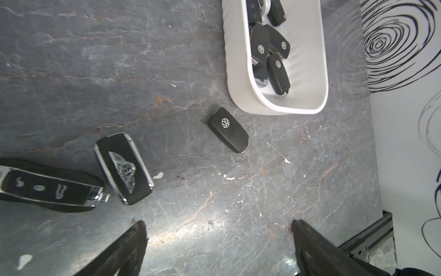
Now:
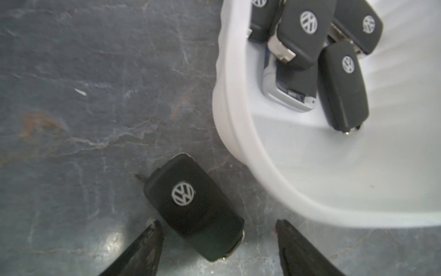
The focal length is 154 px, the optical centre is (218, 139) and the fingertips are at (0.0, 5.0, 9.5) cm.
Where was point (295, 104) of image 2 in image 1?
[260, 83]
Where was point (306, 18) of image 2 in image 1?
[260, 47]
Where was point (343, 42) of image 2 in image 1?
[275, 53]
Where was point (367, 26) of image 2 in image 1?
[283, 46]
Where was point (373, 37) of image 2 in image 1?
[287, 50]
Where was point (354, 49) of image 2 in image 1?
[280, 57]
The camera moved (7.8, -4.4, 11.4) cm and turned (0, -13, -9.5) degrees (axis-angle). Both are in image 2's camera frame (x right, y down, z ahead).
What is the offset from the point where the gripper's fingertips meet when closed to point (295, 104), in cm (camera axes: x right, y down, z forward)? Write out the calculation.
In image 1: (260, 83)
Lens distortion: small, but non-square pixels can throw off triangulation
Estimated depth ≈ 11.1 cm
Right of the camera ≈ 5.5 cm
Down from the camera ≈ -2.3 cm
Offset = (right, down, depth) − fingertips = (5.5, -2.3, 11.1) − (0.0, 5.0, 9.5) = (5.5, -7.3, 1.6) cm
Between the fingers? no
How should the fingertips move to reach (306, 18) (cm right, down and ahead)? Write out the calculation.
In image 1: (260, 47)
Lens distortion: small, but non-square pixels can throw off triangulation
Estimated depth ≈ 9.0 cm
Right of the camera ≈ 5.1 cm
Down from the camera ≈ -6.6 cm
Offset = (right, down, depth) − fingertips = (5.1, -6.6, 9.0) − (0.0, 5.0, 9.5) = (5.1, -11.6, -0.5) cm
Between the fingers? no
